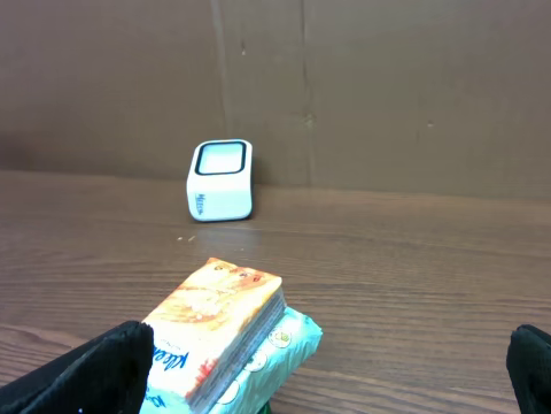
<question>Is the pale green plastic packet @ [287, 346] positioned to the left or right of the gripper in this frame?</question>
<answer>left</answer>
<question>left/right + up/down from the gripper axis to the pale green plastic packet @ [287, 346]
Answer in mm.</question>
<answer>left 24, down 78</answer>
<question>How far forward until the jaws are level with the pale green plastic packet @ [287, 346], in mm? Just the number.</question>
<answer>76</answer>
